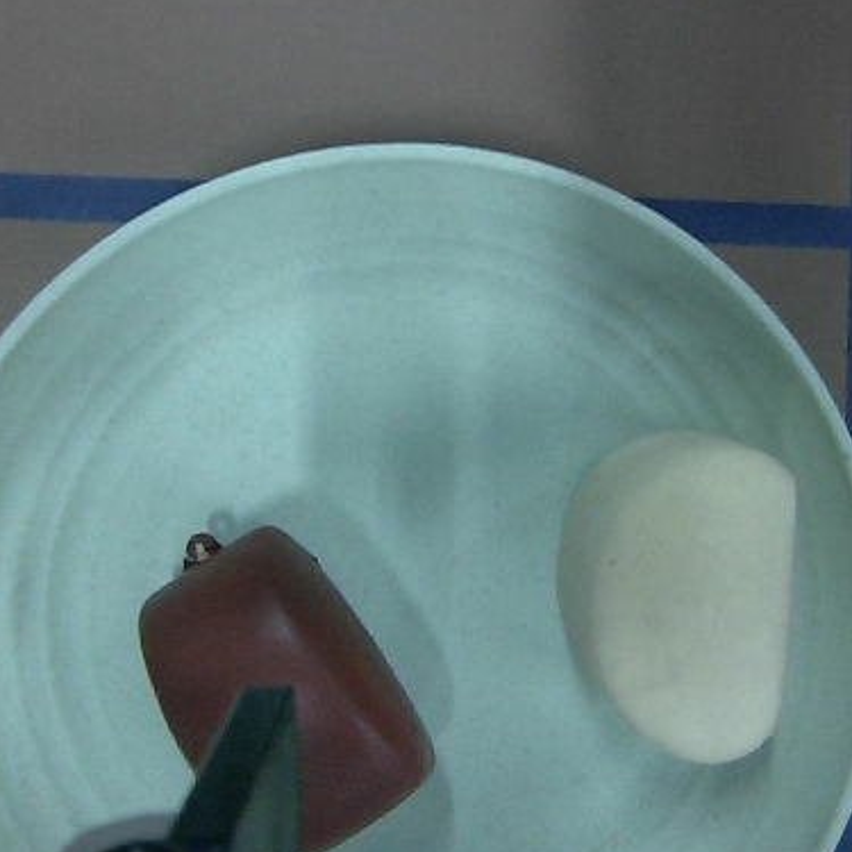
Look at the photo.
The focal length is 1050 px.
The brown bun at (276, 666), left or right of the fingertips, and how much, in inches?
I'd say 2.1 in to the left.
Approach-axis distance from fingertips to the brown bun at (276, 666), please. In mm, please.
It's 37 mm.
